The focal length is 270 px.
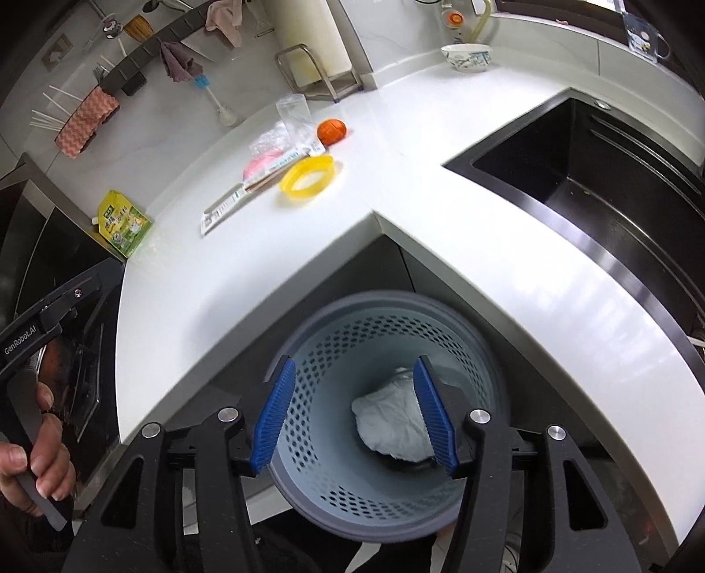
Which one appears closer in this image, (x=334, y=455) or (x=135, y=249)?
(x=334, y=455)

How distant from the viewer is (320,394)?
0.37 m

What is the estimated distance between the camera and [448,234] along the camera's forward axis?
216 millimetres

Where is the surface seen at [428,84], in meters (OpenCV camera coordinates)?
(0.148, -0.430, 0.396)

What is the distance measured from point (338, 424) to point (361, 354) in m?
0.13

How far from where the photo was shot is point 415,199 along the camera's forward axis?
25.0 centimetres

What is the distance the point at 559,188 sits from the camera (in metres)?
0.40

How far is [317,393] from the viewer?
36.5cm

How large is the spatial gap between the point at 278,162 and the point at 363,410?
16.31 inches

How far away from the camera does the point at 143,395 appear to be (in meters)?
0.27

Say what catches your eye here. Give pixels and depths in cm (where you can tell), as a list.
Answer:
- clear cup (294, 115)
- bowl (467, 57)
- grey perforated trash basket (317, 348): 33.2 cm
- white counter (265, 264): 28.3 cm
- yellow ring-shaped container (306, 177)
- crumpled white paper (390, 421): 39.9 cm

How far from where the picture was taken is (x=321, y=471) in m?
0.29

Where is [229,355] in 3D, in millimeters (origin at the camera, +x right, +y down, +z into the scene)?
(-139, 61, 278)

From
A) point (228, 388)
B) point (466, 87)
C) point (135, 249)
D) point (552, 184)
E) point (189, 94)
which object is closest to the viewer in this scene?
point (228, 388)

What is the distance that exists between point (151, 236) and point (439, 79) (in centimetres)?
74.7

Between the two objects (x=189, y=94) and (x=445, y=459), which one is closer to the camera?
(x=445, y=459)

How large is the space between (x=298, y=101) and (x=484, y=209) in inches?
12.48

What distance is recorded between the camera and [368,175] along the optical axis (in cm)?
29.4
